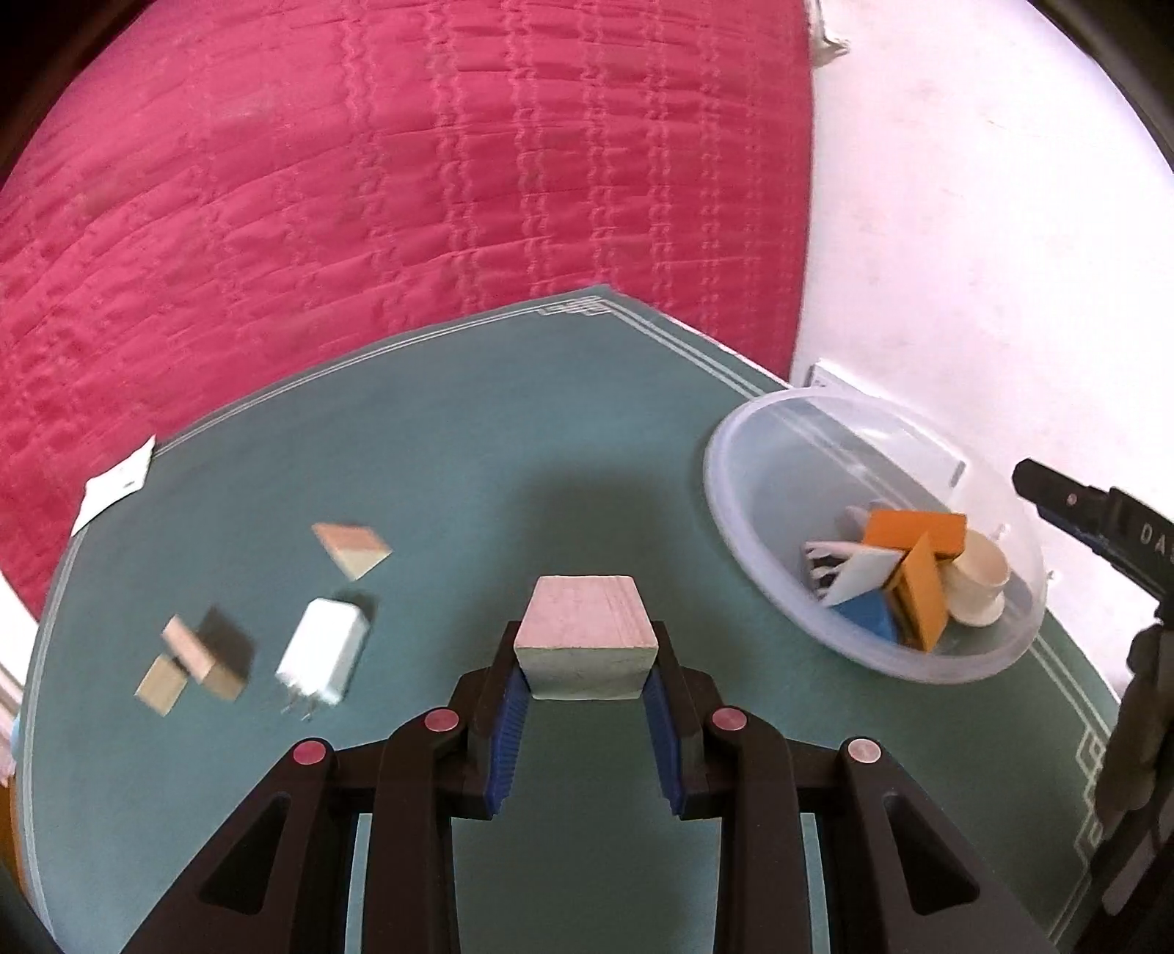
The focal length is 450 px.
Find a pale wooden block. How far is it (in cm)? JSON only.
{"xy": [585, 630], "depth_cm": 10.1}
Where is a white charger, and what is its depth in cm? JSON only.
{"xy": [322, 649], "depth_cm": 17.0}
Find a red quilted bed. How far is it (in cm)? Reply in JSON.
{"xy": [366, 183], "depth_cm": 37.2}
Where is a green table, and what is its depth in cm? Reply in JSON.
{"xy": [469, 456], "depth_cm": 29.9}
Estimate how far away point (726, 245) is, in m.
0.642
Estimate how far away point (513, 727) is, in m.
0.087
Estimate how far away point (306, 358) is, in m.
0.459
